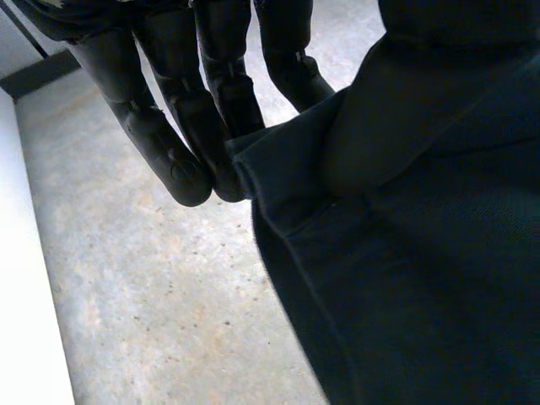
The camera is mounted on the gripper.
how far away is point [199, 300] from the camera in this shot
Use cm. about 64.2 cm
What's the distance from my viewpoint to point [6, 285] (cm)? about 63.8 cm
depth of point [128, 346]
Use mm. about 627 mm
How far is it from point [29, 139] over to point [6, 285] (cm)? about 58.0 cm
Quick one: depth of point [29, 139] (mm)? about 1023 mm
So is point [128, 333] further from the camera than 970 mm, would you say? nope
